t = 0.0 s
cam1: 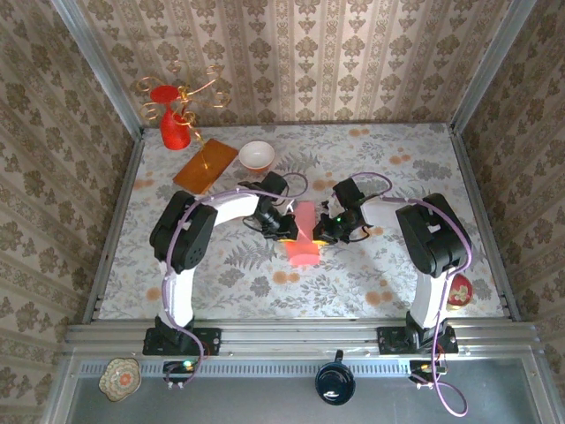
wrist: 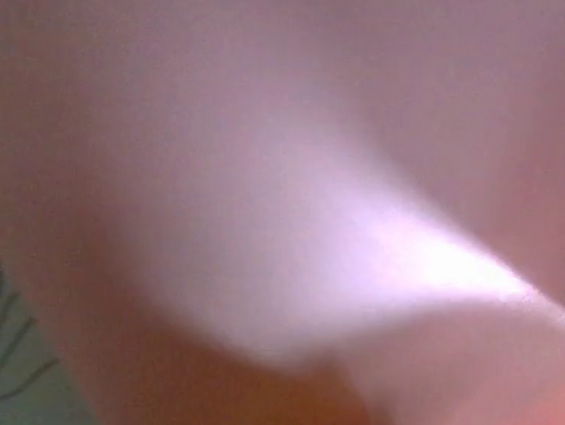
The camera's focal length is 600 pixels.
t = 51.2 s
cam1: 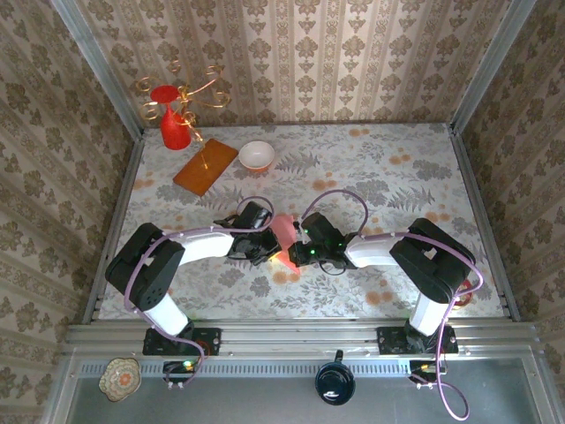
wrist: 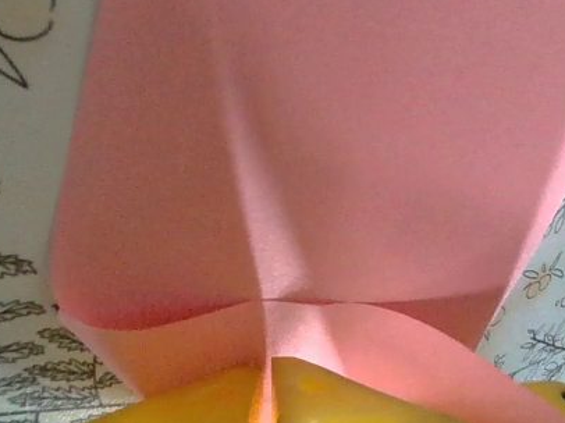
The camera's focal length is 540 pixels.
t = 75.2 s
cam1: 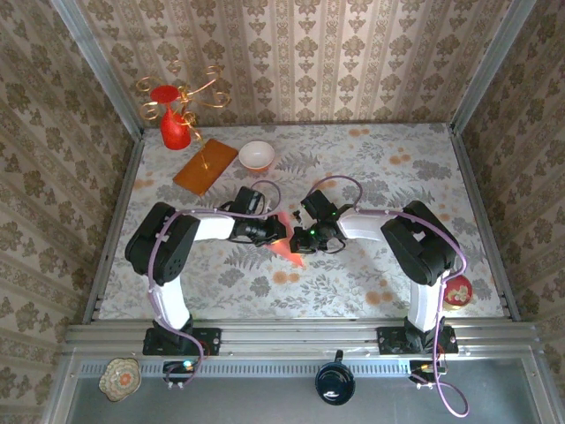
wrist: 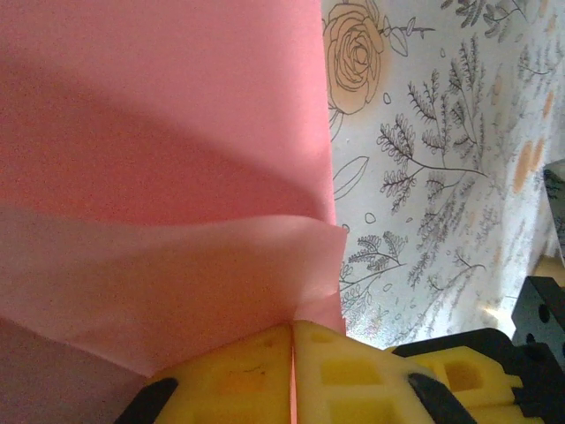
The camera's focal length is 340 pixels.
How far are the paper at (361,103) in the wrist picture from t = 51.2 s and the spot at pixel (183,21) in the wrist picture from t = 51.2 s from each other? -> distance from the paper at (361,103) in the wrist picture from t = 51.2 s to the spot at pixel (183,21) in the wrist picture from t = 51.2 s is roughly 0.030 m
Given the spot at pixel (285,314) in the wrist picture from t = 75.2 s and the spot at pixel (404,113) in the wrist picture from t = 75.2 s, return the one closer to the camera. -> The spot at pixel (285,314) in the wrist picture from t = 75.2 s and the spot at pixel (404,113) in the wrist picture from t = 75.2 s differ in depth, and the closer of them is the spot at pixel (285,314) in the wrist picture from t = 75.2 s.
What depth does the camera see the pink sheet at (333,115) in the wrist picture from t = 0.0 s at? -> The pink sheet at (333,115) in the wrist picture from t = 0.0 s lies at roughly 0.067 m from the camera.
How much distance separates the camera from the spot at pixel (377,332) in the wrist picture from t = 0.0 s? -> The distance from the camera to the spot at pixel (377,332) in the wrist picture from t = 0.0 s is 0.081 m.
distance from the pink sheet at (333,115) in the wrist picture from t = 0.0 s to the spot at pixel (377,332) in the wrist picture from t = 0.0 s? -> A string stretched from the pink sheet at (333,115) in the wrist picture from t = 0.0 s to the spot at pixel (377,332) in the wrist picture from t = 0.0 s would measure 0.031 m.
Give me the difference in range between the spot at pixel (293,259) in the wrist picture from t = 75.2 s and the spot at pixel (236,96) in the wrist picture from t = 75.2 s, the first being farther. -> The offset in depth of the spot at pixel (293,259) in the wrist picture from t = 75.2 s relative to the spot at pixel (236,96) in the wrist picture from t = 75.2 s is 0.020 m.
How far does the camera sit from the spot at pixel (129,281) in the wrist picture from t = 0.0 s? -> The range from the camera to the spot at pixel (129,281) in the wrist picture from t = 0.0 s is 0.064 m.
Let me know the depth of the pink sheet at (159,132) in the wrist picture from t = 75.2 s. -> The distance between the lens and the pink sheet at (159,132) in the wrist picture from t = 75.2 s is 0.057 m.
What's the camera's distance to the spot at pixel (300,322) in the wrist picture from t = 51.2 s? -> The photo places the spot at pixel (300,322) in the wrist picture from t = 51.2 s at a depth of 0.092 m.
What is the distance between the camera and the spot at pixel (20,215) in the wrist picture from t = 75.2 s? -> The spot at pixel (20,215) in the wrist picture from t = 75.2 s is at a depth of 0.046 m.
